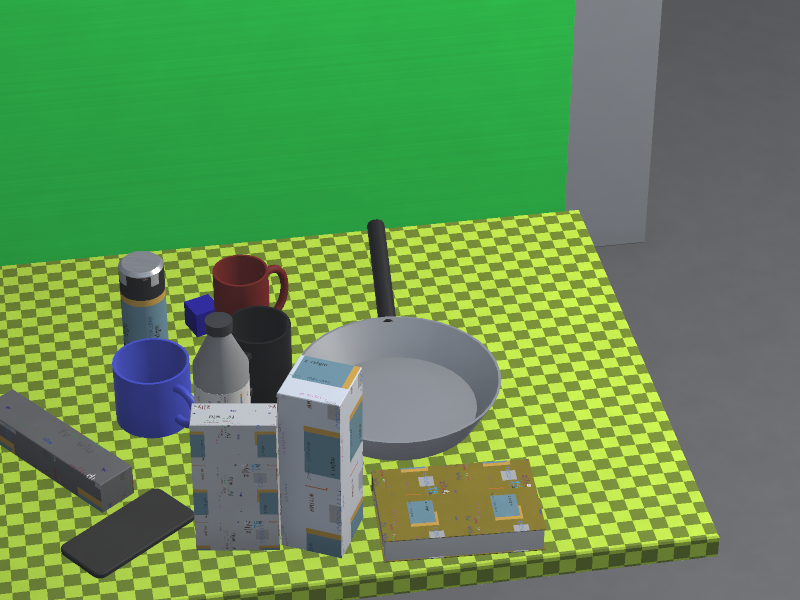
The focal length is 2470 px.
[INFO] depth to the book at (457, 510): 2.68 m
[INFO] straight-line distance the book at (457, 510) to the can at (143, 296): 0.47 m
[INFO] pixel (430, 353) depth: 2.94 m
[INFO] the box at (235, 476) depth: 2.61 m
